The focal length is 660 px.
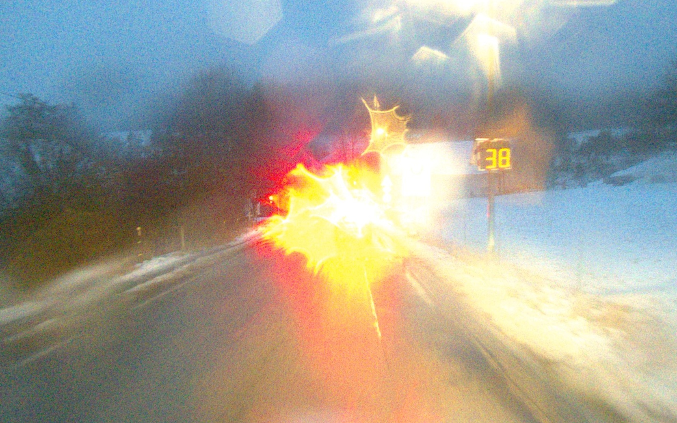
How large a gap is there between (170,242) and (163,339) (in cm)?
1933

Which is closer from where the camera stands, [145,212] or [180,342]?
[180,342]

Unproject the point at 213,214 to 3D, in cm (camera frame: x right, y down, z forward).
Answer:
(-674, 15, 3559)

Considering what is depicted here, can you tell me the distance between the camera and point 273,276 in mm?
14956

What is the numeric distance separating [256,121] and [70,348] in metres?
41.6

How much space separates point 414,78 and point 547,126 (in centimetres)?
1661

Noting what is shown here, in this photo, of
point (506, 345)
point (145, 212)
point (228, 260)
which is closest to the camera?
point (506, 345)

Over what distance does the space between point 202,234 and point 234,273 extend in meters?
13.4

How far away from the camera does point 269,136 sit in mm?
48490

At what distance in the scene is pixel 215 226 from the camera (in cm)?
3532

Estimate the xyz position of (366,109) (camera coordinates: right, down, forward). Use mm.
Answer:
(1236, -4251, 28549)

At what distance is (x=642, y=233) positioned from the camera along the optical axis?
2357cm

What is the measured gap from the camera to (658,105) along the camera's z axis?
70.7m

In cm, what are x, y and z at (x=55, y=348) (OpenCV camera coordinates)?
(-354, 164, 837)

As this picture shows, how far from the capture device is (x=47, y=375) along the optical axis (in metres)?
6.83

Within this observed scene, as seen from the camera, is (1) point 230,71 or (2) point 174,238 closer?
(2) point 174,238

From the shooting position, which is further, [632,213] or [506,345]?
[632,213]

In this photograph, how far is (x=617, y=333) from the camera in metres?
7.63

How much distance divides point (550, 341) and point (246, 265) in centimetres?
1199

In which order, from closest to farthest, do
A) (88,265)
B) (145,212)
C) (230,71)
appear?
(88,265)
(145,212)
(230,71)

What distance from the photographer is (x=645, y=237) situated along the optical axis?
2192cm

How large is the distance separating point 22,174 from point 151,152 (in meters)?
11.5

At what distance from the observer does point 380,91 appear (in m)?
28.5
